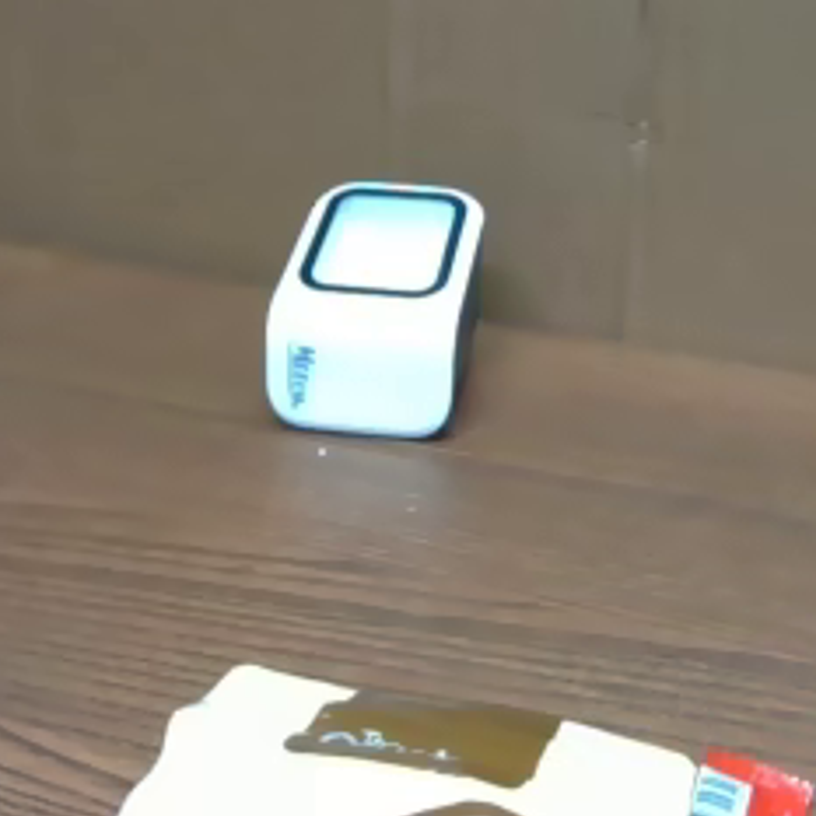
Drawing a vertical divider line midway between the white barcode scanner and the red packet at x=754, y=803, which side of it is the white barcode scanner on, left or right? Left
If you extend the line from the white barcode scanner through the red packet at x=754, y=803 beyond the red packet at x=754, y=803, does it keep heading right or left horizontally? Right
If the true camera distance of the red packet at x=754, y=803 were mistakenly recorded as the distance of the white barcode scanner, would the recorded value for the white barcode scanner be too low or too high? Too low
